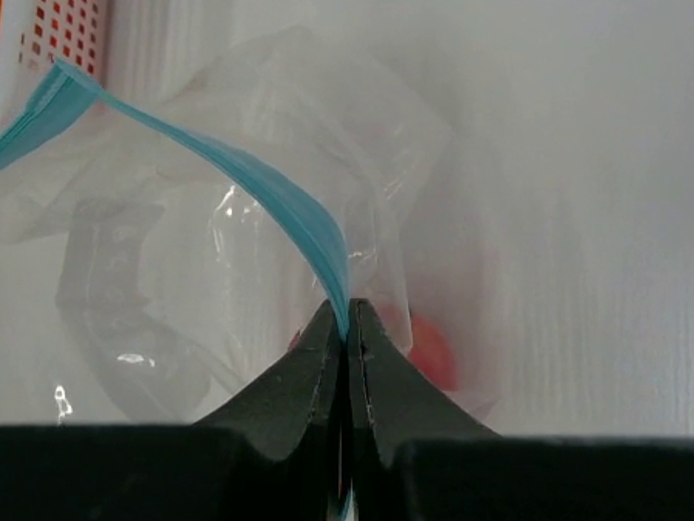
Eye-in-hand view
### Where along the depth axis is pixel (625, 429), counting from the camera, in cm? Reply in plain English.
The depth of pixel (625, 429) is 27.9 centimetres.

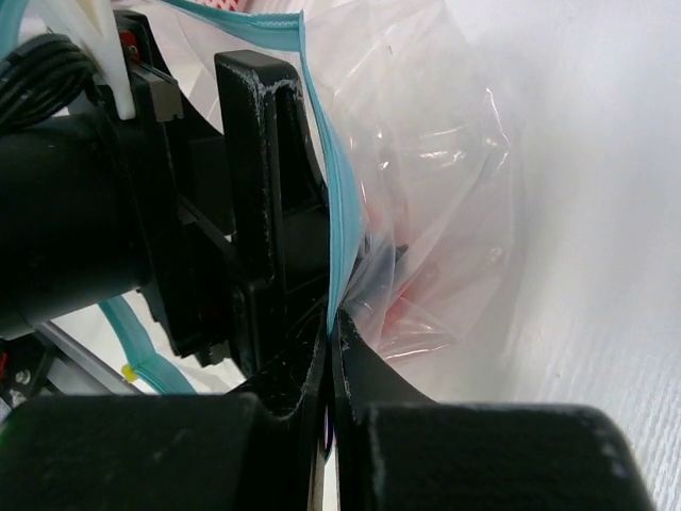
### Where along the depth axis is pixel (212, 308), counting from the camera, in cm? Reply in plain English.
The depth of pixel (212, 308) is 13.5 centimetres.

